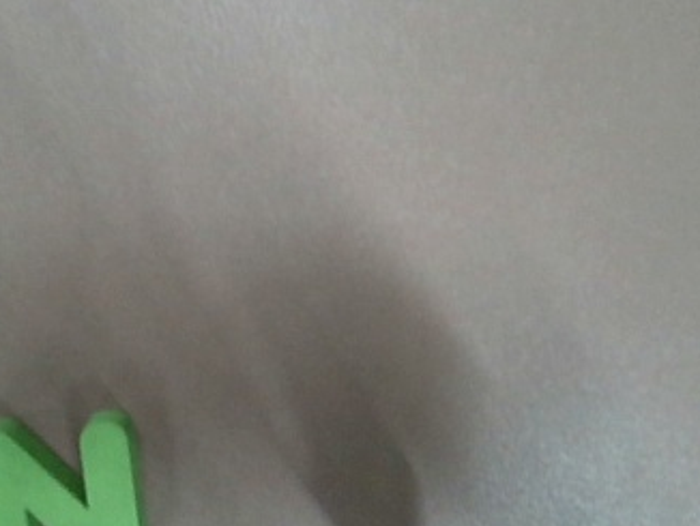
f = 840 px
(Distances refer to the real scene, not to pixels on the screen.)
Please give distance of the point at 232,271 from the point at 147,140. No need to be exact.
1 inch.
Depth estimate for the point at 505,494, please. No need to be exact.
6 inches.
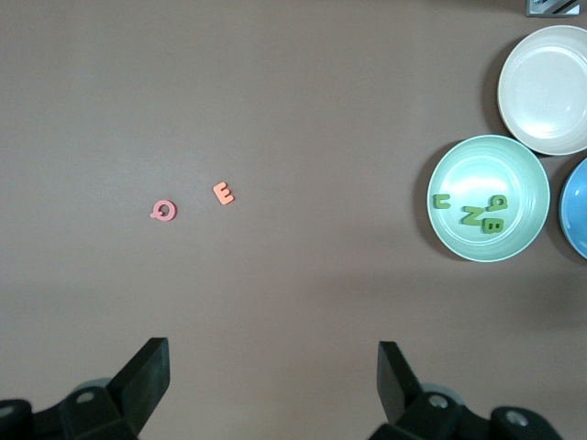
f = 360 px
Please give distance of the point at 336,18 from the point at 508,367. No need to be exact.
25 inches.
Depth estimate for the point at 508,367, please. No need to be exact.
24 inches.
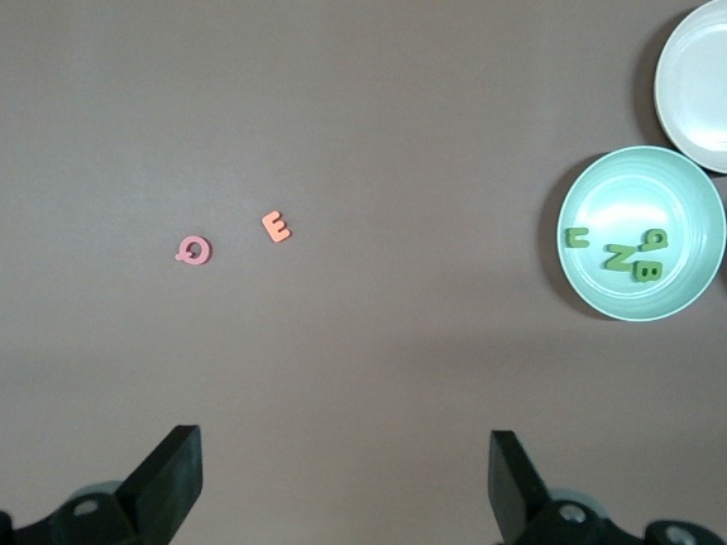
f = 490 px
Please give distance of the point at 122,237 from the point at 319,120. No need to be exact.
10 inches.
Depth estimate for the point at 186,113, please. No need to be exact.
22 inches.
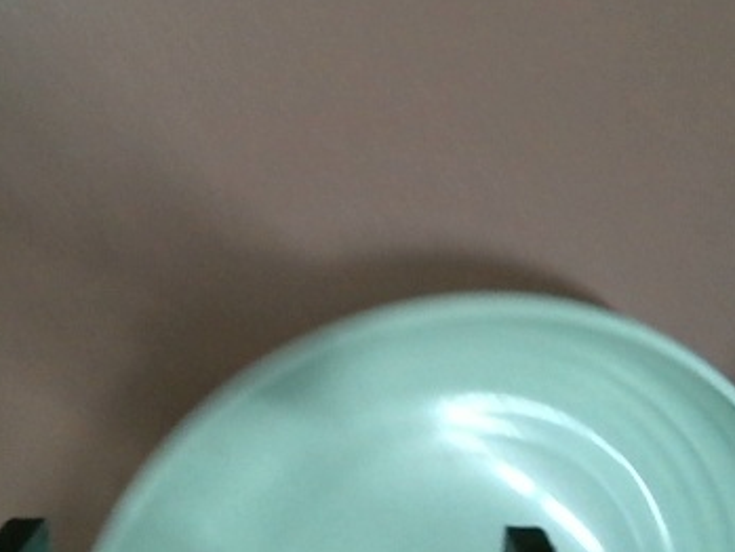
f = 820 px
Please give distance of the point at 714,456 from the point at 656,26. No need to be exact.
5 inches.
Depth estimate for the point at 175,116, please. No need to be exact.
8 inches.
